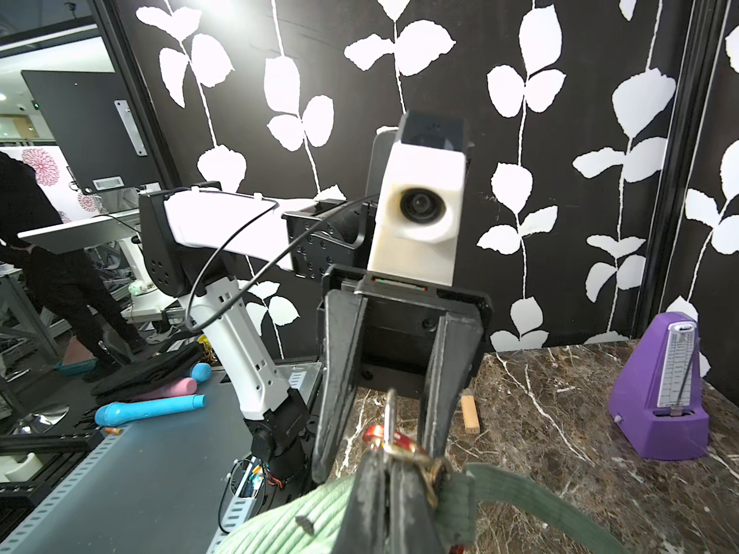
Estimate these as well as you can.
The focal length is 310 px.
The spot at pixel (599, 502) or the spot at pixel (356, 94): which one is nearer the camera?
spot at pixel (599, 502)

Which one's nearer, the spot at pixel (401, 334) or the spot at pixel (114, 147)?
spot at pixel (401, 334)

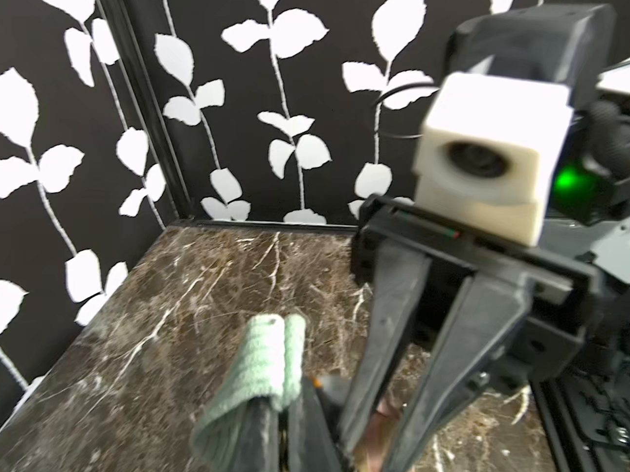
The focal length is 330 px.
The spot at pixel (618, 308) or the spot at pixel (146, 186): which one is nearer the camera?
spot at pixel (618, 308)

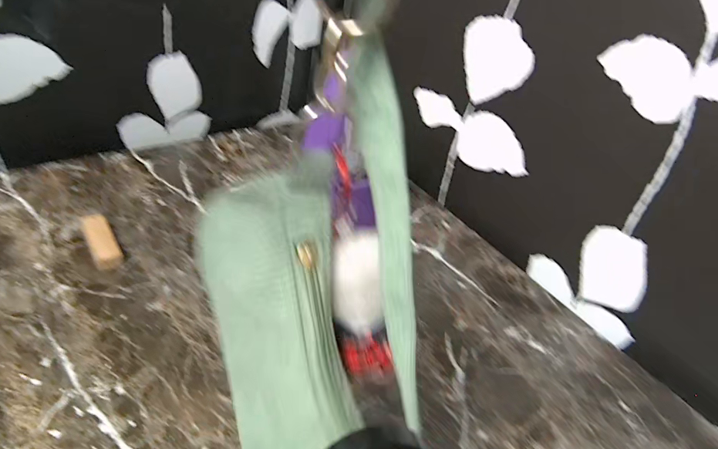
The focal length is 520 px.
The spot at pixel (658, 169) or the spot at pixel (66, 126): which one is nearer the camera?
spot at pixel (658, 169)

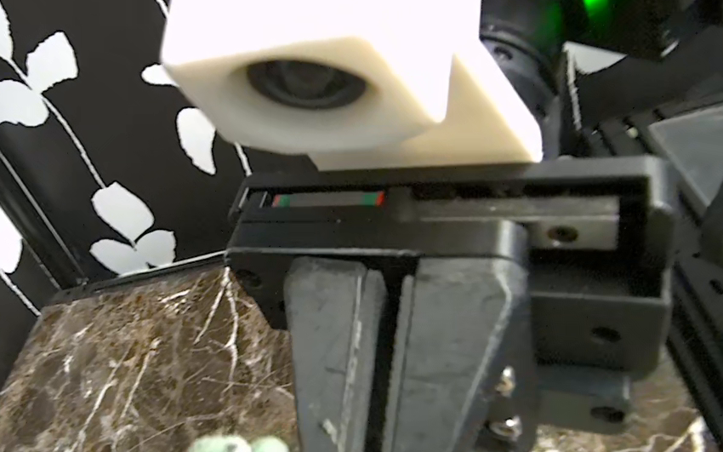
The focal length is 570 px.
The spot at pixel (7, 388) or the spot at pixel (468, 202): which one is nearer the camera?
spot at pixel (468, 202)

